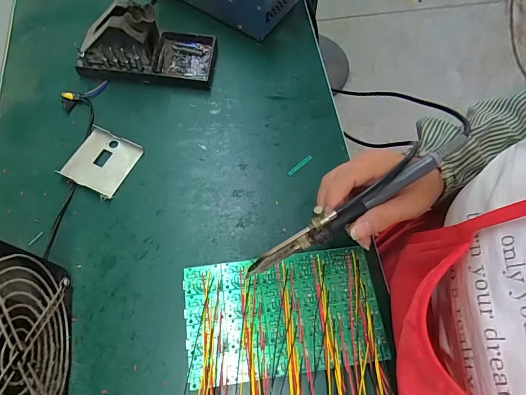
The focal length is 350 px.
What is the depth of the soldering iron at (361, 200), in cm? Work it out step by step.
Opposite edges: (246, 276), (463, 131)
True span across the line of sight: about 21.7 cm
Span in pixels = sqrt((463 - 246)^2 + (276 - 131)^2) = 261 px
Distance from the camera = focal length * true span / span in pixels = 350 * 21.7 / 261 = 29.1 cm
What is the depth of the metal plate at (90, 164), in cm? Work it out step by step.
Opposite edges: (116, 135), (81, 186)
True span across the line of sight: about 6.8 cm
Span in pixels = sqrt((116 - 81)^2 + (186 - 135)^2) = 62 px
Distance from the camera = focal length * true span / span in pixels = 350 * 6.8 / 62 = 38.4 cm
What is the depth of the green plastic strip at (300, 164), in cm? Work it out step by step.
Opposite edges: (288, 175), (312, 156)
True span across the line of sight: about 3.5 cm
Span in pixels = sqrt((312 - 288)^2 + (175 - 156)^2) = 31 px
Distance from the camera = focal length * true span / span in pixels = 350 * 3.5 / 31 = 39.5 cm
